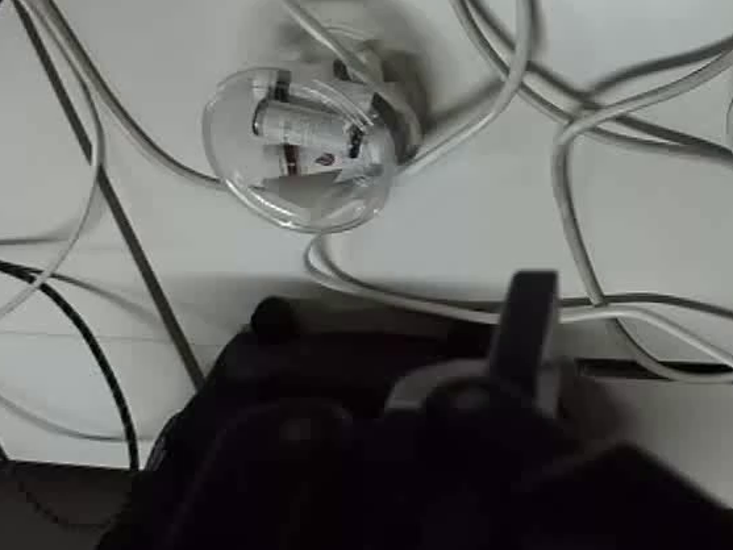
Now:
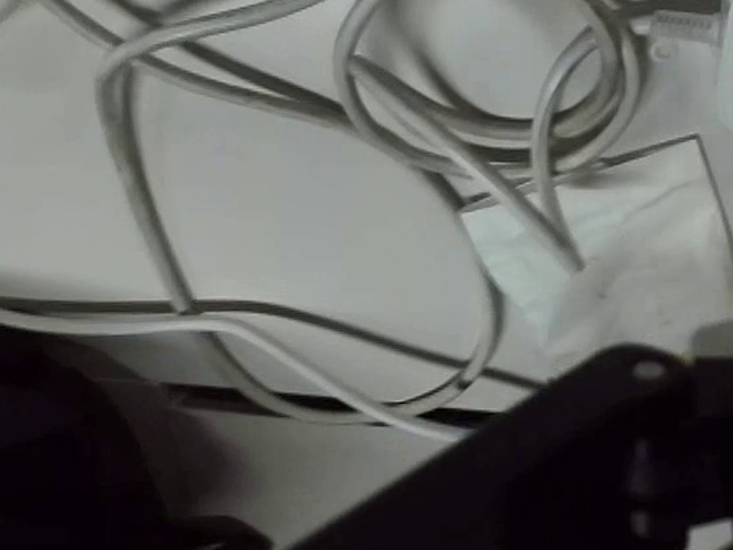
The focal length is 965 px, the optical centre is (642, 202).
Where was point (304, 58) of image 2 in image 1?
[703, 118]
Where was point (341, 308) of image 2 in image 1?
[712, 295]
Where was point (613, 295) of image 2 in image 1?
out of view
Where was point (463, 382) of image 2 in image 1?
out of view
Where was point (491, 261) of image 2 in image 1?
out of view
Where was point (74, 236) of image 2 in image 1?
[522, 254]
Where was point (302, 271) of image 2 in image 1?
[683, 269]
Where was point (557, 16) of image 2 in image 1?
out of view
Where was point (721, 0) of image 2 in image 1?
out of view
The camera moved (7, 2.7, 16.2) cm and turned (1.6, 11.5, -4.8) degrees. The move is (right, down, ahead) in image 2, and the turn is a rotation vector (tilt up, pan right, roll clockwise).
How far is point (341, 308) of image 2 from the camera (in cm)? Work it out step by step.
Same point in image 1: (712, 295)
Lens distortion: small
With the camera's turn undone = (712, 295) rotated by (-1.6, -11.5, 4.8) degrees = (508, 320)
Disparity in x = 508 − 341 = 167 px
Pixels from centre = 508 − 642 = -134 px
Depth = (focal length × move right − pixels from centre × move ahead) ÷ disparity = (965 × 7 − (-134) × 16.2) ÷ 167 = (6755 − (-2170.8)) ÷ 167 = 8925.8 ÷ 167 = 53.4 cm
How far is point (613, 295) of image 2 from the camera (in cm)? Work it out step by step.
Same point in image 1: out of view, so can't triangulate
Estimated depth ≈ 50.6 cm
